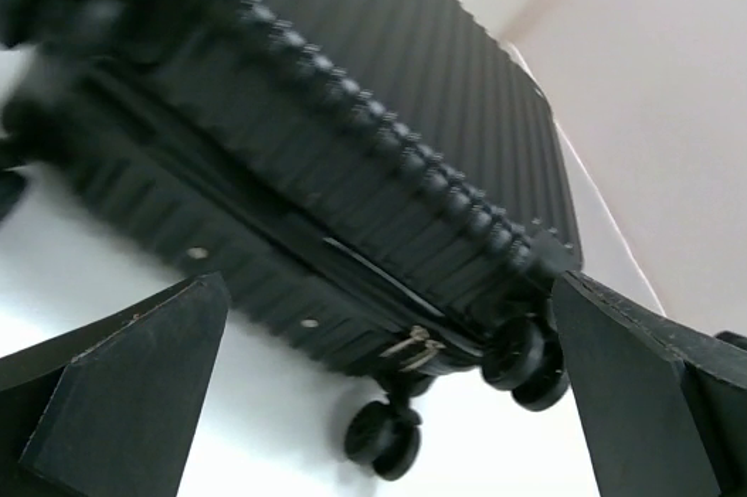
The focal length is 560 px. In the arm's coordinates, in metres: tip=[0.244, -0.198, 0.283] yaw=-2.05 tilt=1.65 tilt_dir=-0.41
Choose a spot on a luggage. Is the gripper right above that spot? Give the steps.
Luggage: at (245, 58)
Where the gripper would land: (270, 357)
Gap right in the picture ≈ -0.034 m
Gap up in the picture ≈ 0.177 m
Picture right, in the arm's axes = (cos(yaw), sin(yaw)) = (cos(-2.05), sin(-2.05)) = (-0.461, -0.887)
Picture up, in the arm's axes = (-sin(yaw), cos(yaw)) = (0.887, -0.461)
Move = gap right * picture right + gap up * picture up = -0.034 * (-0.461, -0.887) + 0.177 * (0.887, -0.461) = (0.173, -0.051) m
New position = tip + move = (0.244, -0.198) + (0.173, -0.051) = (0.417, -0.249) m
Length of the move = sqrt(0.173^2 + (-0.051)^2) = 0.180 m
Lined up (within 0.02 m)? 0.180 >= 0.02, so no
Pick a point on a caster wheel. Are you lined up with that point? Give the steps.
Caster wheel: at (513, 354)
Where the gripper would land: (270, 357)
Gap right in the picture ≈ 0.188 m
Gap up in the picture ≈ 0.093 m
Picture right, in the arm's axes = (cos(yaw), sin(yaw)) = (cos(-2.05), sin(-2.05)) = (-0.461, -0.887)
Picture up, in the arm's axes = (-sin(yaw), cos(yaw)) = (0.887, -0.461)
Move = gap right * picture right + gap up * picture up = 0.188 * (-0.461, -0.887) + 0.093 * (0.887, -0.461) = (-0.004, -0.210) m
New position = tip + move = (0.244, -0.198) + (-0.004, -0.210) = (0.240, -0.408) m
Length of the move = sqrt((-0.004)^2 + (-0.210)^2) = 0.210 m
Lined up (within 0.02 m)? 0.210 >= 0.02, so no
